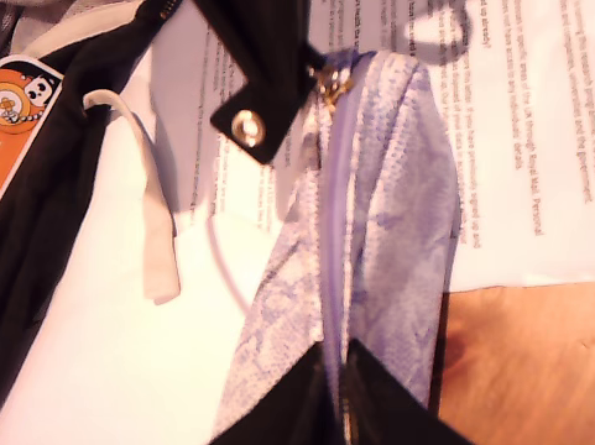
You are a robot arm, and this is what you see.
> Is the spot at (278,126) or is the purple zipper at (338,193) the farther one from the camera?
Of the spot at (278,126) and the purple zipper at (338,193), the more remote from the camera is the spot at (278,126).
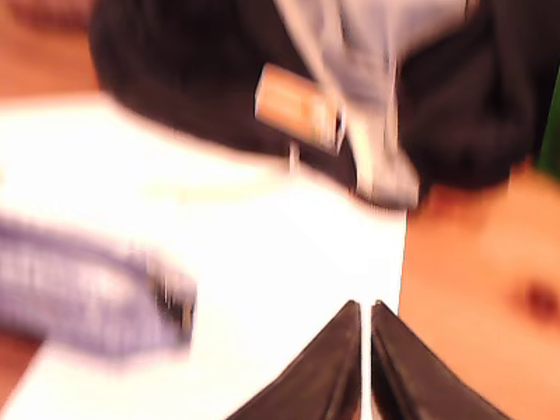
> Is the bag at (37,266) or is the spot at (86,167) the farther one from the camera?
Of the bag at (37,266) and the spot at (86,167), the more remote from the camera is the spot at (86,167).
